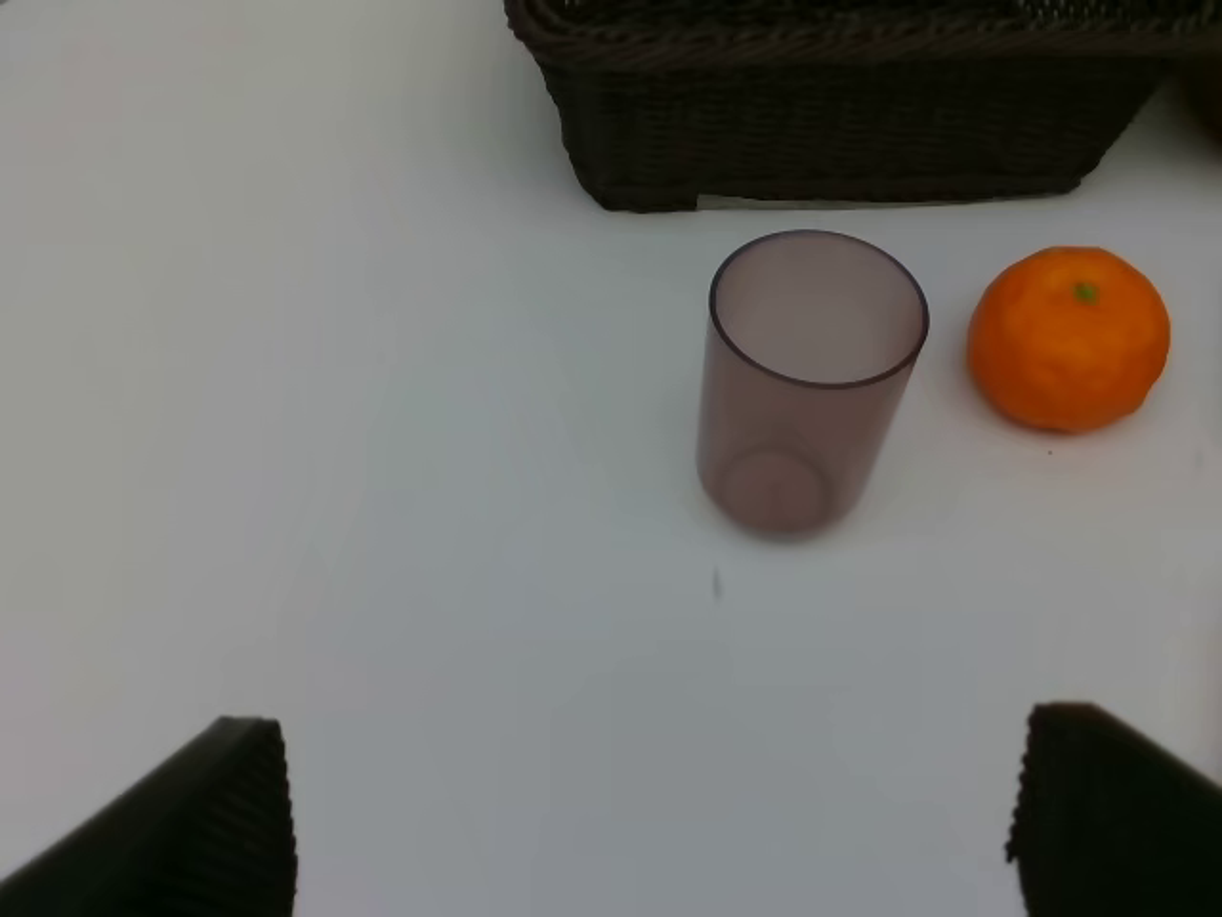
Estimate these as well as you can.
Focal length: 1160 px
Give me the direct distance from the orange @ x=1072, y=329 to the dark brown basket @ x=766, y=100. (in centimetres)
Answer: Around 15.0 centimetres.
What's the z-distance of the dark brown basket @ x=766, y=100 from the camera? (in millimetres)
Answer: Around 472 millimetres.
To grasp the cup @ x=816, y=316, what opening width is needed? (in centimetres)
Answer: Around 6.3 centimetres.
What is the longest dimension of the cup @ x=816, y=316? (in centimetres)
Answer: Around 10.9 centimetres.
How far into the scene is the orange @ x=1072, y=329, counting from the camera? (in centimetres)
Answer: Around 43.3 centimetres.
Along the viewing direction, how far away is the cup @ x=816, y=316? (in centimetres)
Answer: Around 39.5 centimetres.
